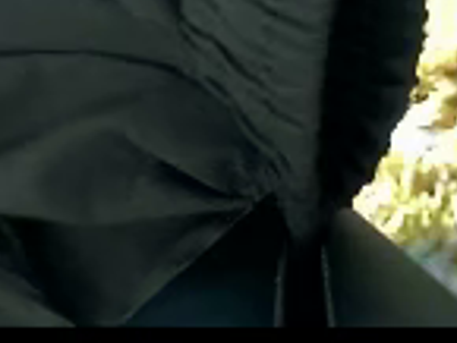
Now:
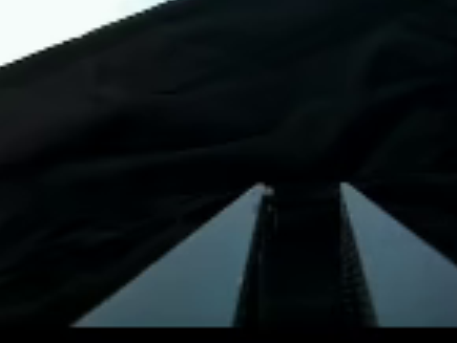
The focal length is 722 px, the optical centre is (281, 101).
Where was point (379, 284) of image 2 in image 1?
on the gripper
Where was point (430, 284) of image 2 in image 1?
on the gripper
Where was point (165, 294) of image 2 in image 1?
on the gripper
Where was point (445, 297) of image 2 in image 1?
on the gripper
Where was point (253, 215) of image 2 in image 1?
on the gripper
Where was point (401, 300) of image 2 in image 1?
on the gripper
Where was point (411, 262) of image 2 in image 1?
on the gripper
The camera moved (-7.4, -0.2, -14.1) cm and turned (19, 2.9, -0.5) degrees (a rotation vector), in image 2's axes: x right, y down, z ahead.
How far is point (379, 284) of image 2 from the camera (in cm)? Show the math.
Same point in image 1: it moves with the camera, so can't triangulate
Estimated depth ≈ 12.2 cm
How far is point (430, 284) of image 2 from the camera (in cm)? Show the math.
Same point in image 1: it moves with the camera, so can't triangulate
Estimated depth ≈ 11.5 cm
